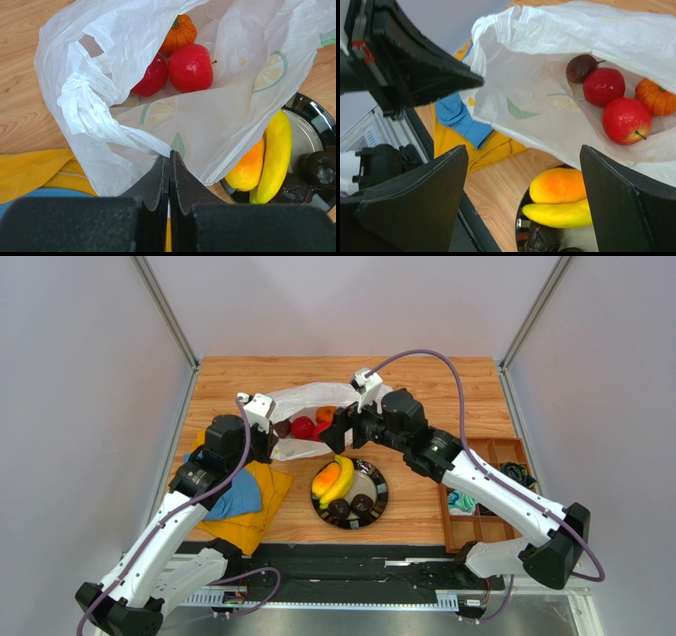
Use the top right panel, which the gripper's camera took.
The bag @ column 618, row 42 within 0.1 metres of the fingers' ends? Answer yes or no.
No
